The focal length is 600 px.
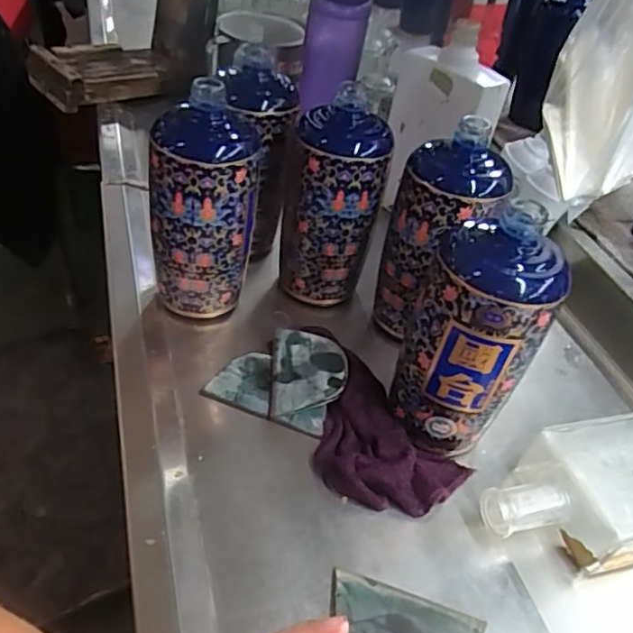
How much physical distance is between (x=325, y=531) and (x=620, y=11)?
15.76 inches

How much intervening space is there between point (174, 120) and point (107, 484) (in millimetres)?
772

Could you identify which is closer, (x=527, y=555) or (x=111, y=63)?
(x=527, y=555)

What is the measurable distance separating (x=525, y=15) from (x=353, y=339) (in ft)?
1.981

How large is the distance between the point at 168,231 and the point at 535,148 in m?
0.418

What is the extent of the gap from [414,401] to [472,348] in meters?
0.070

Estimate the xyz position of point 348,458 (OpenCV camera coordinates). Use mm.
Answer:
(22, 97, 410)

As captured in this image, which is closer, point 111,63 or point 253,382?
point 253,382

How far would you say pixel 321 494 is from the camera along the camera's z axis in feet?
1.356

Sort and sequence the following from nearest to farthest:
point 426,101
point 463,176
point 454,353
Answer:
point 454,353 → point 463,176 → point 426,101

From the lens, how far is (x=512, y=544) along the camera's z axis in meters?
0.422

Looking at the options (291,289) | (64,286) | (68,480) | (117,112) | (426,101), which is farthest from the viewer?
(64,286)

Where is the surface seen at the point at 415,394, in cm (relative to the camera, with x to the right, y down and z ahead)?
(6.9, 5.5, 42.4)

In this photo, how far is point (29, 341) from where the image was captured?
4.181 ft

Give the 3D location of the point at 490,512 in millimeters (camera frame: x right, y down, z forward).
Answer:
(115, 129, 399)

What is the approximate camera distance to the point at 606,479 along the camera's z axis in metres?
0.406

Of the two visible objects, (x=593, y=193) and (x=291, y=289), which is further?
(x=291, y=289)

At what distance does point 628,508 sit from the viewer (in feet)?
1.292

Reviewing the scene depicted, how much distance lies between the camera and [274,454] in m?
0.432

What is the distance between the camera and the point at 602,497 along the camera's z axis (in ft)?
1.302

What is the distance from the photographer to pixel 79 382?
1.139 meters

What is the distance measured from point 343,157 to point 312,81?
0.415 metres

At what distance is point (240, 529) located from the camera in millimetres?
382
